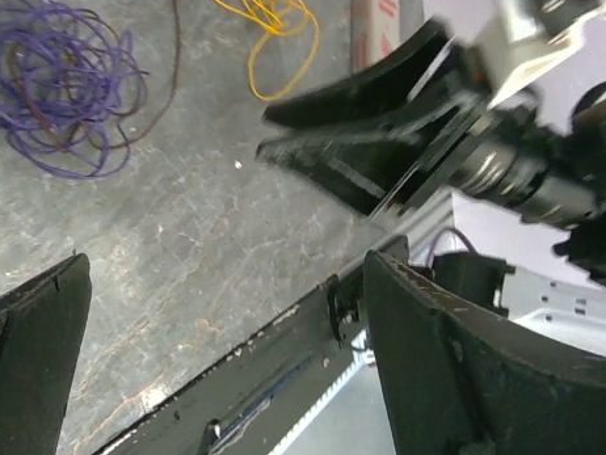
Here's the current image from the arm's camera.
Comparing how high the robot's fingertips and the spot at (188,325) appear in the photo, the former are higher.
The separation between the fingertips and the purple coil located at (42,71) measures 20.6 centimetres.
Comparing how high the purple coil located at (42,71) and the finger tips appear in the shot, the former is higher.
